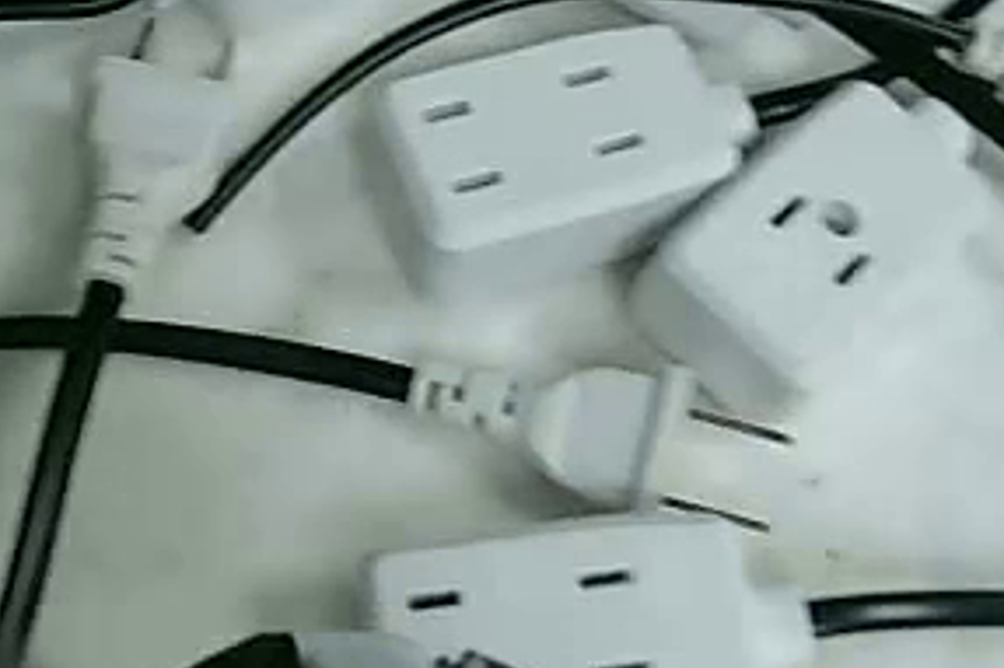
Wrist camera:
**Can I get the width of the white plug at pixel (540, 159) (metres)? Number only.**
0.033

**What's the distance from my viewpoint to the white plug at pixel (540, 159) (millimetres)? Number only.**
231

